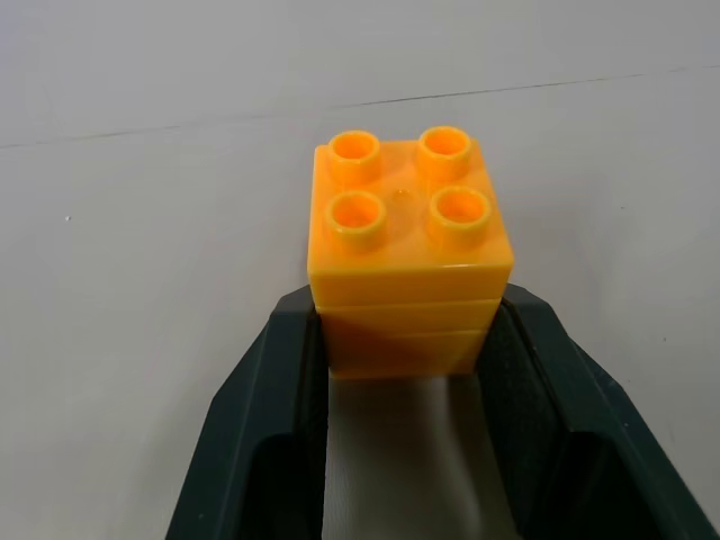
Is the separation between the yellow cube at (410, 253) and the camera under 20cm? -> yes
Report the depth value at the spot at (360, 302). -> about 0.073m
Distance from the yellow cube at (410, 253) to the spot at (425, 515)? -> about 0.047m
